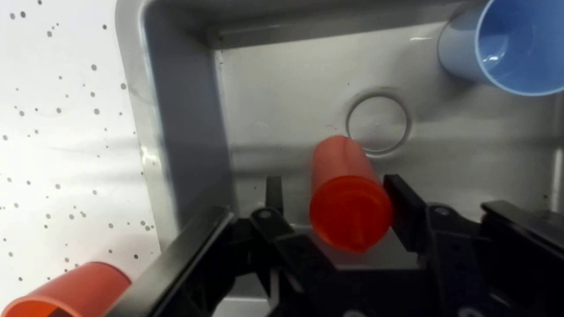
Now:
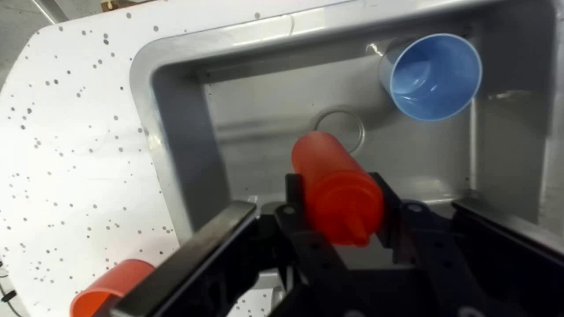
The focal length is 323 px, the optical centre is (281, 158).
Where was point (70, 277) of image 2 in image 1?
[20, 278]
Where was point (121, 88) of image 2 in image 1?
[104, 26]
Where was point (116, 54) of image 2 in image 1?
out of view
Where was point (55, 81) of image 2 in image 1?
[22, 13]
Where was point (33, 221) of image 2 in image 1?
out of view
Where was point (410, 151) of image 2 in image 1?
[469, 153]
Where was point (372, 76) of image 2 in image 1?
[430, 50]
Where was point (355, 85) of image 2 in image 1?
[406, 62]
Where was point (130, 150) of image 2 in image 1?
[109, 113]
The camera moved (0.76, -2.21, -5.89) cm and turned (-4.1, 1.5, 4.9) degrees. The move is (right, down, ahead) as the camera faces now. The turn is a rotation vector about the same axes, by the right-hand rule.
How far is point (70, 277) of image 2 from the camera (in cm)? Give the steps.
Match in image 1: (20, 278)
Lens distortion: small
With the camera's turn undone = (20, 278) rotated by (4.1, -1.5, -4.9) degrees = (23, 276)
Shift in x = 23 - 70 = -47 px
Pixels from centre = 23 - 281 = -258 px
Depth = (focal length × move right - pixels from centre × move ahead) / shift = (323 × 0.76 - (-258) × (-5.89)) / (-47) = (245.48 - 1519.62) / (-47) = -1274.14 / (-47) = 27.1 cm
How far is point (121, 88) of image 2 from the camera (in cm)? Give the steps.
Match in image 1: (104, 26)
Lens distortion: small
With the camera's turn undone = (104, 26) rotated by (4.1, -1.5, -4.9) degrees = (75, 13)
Shift in y = 13 - 88 = -75 px
Pixels from centre = 13 - 158 = -145 px
Depth = (focal length × move down - pixels from centre × move ahead) / shift = (323 × (-2.21) - (-145) × (-5.89)) / (-75) = (-713.83 - 854.05) / (-75) = -1567.88 / (-75) = 20.9 cm
